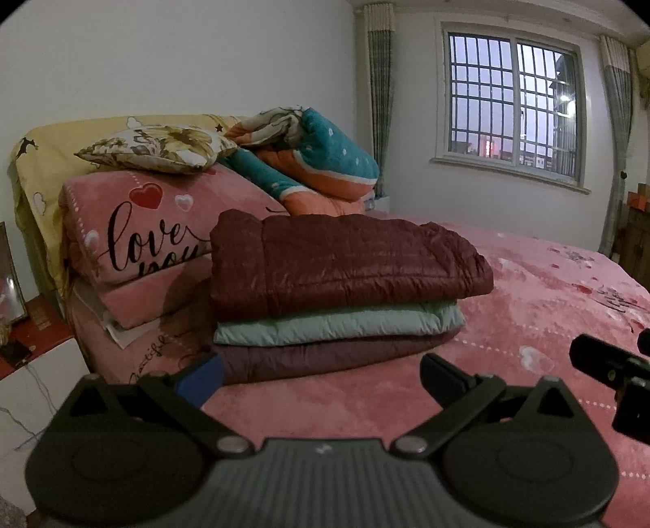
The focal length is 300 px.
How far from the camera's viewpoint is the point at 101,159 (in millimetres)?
547

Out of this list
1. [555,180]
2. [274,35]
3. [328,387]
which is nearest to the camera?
[328,387]

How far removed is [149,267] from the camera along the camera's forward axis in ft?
1.831

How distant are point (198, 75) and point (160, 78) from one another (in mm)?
221

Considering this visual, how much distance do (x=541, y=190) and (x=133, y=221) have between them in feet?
8.967

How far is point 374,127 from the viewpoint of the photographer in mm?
2471

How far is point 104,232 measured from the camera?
472mm

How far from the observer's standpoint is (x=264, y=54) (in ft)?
4.569

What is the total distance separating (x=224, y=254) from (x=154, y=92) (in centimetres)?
106.8

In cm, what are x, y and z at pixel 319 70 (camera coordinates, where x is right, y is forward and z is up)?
(-2.6, 186.0, 158.9)

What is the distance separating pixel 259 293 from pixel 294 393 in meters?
0.163

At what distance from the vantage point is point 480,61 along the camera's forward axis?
6.349 ft

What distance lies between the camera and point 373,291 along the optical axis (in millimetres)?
436

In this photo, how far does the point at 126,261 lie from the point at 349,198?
34.94 inches

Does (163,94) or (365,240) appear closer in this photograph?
(365,240)

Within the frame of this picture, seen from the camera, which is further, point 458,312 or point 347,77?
point 347,77

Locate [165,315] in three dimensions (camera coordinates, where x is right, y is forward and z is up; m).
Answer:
(-0.359, 0.623, -0.076)

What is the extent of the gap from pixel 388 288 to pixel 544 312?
50.8 centimetres

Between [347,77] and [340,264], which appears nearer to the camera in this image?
[340,264]

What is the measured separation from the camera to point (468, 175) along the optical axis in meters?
2.287

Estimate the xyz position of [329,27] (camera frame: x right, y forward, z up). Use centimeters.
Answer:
(5.4, 178.6, 205.4)

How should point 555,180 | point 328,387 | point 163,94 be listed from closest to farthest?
point 328,387
point 163,94
point 555,180

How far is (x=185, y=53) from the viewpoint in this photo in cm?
98.7
